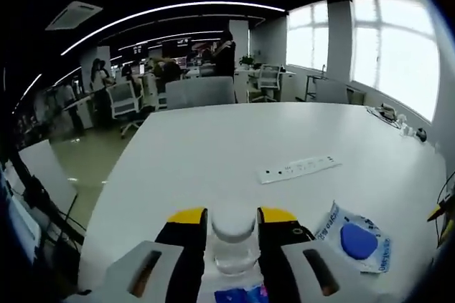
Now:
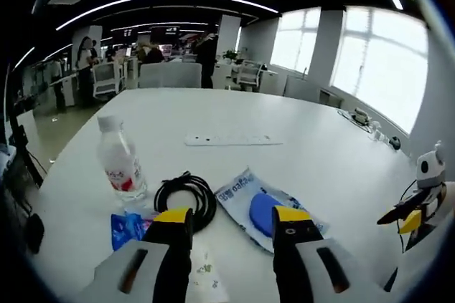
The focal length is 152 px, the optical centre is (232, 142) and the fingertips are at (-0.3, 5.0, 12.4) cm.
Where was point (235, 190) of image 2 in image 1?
[328, 226]
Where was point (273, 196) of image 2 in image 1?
[355, 223]
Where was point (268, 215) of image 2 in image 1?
[358, 242]
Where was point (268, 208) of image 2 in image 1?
[357, 236]
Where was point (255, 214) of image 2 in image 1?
[347, 244]
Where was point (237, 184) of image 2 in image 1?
[330, 221]
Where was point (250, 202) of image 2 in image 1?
[340, 233]
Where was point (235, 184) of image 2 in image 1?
[327, 221]
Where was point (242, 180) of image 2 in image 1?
[332, 215]
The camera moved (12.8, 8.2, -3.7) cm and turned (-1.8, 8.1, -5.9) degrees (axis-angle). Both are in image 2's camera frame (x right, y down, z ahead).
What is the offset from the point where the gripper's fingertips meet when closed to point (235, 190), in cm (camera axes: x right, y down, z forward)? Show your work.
Match in image 1: (328, 226)
Lens distortion: too large to triangulate
Estimated depth ≈ 27.8 cm
Right of the camera ≈ 0.6 cm
Down from the camera ≈ 9.1 cm
Offset = (right, down, depth) - fingertips = (0.6, 9.1, 27.8) - (-0.3, 5.0, 12.4) = (0.9, 4.1, 15.4) cm
Would the fingertips close on that exact spot? no
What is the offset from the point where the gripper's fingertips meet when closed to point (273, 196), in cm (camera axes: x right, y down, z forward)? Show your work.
Match in image 1: (355, 223)
Lens distortion: too large to triangulate
Estimated depth ≈ 28.3 cm
Right of the camera ≈ 8.2 cm
Down from the camera ≈ 11.0 cm
Offset = (right, down, depth) - fingertips = (8.2, 11.0, 28.3) - (-0.3, 5.0, 12.4) = (8.5, 6.0, 15.9) cm
Would the fingertips close on that exact spot? no
